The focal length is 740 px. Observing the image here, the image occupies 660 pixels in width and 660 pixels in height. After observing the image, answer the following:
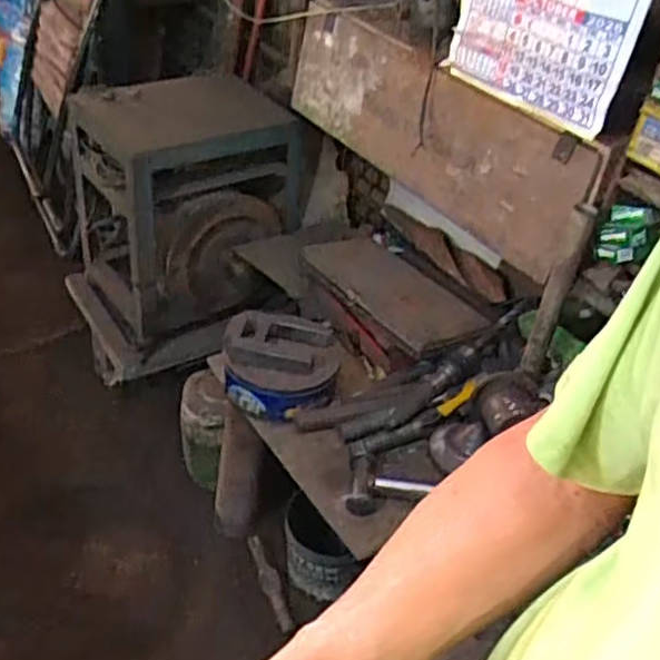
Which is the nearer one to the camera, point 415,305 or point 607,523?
point 607,523

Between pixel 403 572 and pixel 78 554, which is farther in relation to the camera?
pixel 78 554

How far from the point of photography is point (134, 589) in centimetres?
143.9

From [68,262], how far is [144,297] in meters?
0.85

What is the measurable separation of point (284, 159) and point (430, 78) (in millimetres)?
542

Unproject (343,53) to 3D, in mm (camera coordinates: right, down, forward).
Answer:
(25, -525, 1395)

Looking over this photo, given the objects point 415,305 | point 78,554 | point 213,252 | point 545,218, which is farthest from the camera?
point 213,252

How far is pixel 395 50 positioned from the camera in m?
1.26

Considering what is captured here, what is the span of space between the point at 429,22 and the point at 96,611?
122.6cm

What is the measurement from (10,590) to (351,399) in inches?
31.07

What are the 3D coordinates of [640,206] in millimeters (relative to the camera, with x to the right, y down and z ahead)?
(413, -164, 978)

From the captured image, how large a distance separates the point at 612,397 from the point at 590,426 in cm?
2.0

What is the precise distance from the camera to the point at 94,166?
1.65 m

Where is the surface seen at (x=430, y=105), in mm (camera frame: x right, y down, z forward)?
(165, -370, 1209)

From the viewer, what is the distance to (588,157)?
99.0 cm

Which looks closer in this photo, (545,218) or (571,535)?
(571,535)

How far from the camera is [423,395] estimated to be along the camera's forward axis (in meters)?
1.19

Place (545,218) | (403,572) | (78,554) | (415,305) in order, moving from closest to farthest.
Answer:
(403,572)
(545,218)
(415,305)
(78,554)

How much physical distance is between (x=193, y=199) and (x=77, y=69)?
0.73 meters

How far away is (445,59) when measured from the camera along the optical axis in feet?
3.71

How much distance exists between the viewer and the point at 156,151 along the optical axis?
4.817 feet

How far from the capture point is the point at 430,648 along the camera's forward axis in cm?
41.5

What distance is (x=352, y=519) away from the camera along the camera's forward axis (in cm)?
103.7
